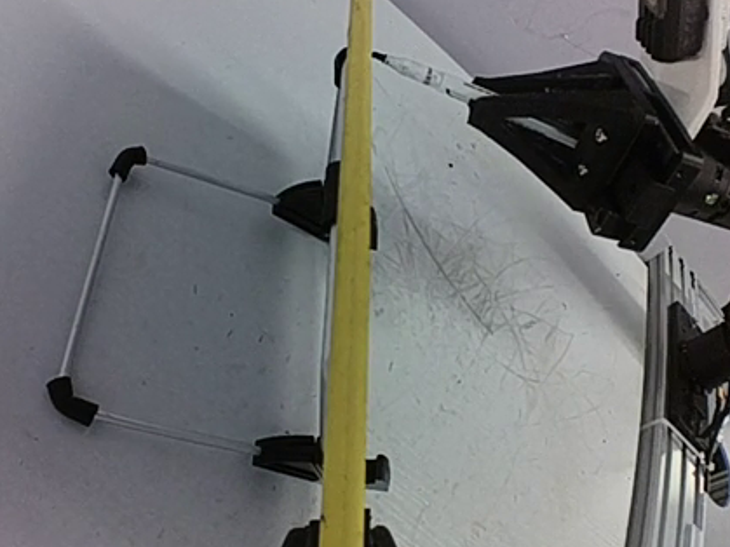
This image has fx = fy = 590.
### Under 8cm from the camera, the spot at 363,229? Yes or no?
no

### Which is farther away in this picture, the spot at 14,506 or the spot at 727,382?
the spot at 727,382

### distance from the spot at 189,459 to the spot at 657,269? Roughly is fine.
63cm

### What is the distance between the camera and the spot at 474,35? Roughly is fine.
66cm

